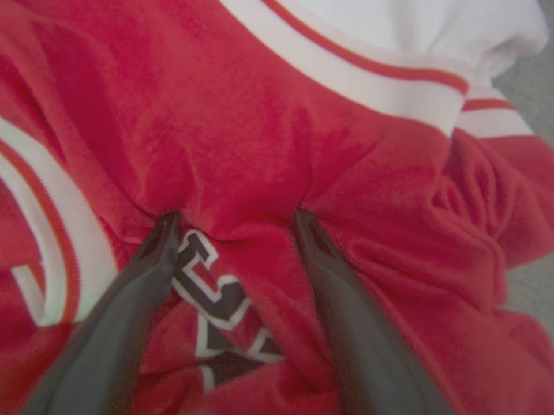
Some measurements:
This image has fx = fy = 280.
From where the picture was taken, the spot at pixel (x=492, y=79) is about 4in away.
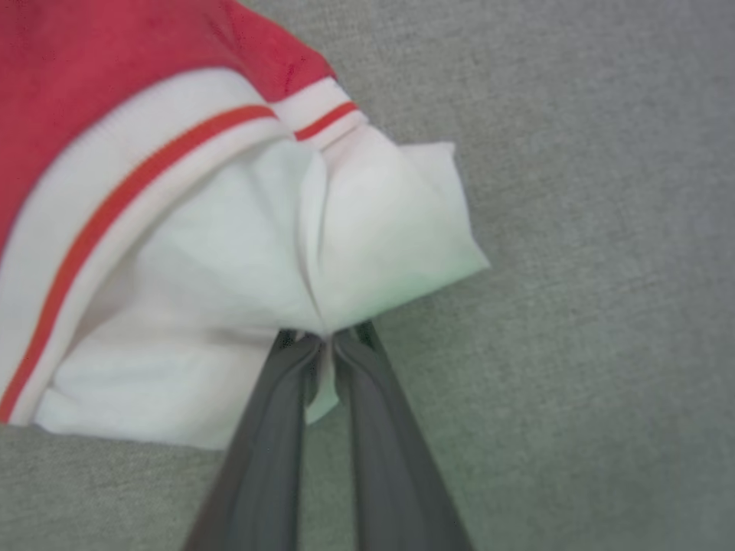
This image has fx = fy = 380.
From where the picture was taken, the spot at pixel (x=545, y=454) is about 4in away.
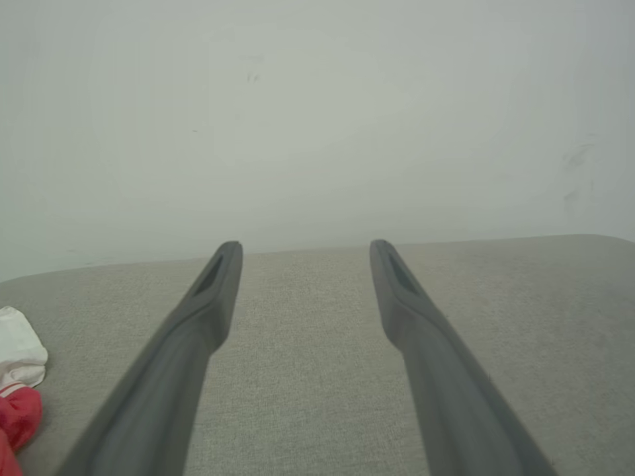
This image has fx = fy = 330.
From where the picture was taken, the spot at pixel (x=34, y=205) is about 23in away.
